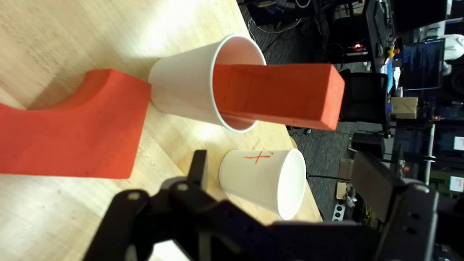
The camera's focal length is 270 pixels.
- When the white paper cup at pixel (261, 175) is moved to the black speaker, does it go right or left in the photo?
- Right
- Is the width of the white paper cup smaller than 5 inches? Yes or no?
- Yes
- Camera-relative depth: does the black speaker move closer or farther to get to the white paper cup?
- Closer
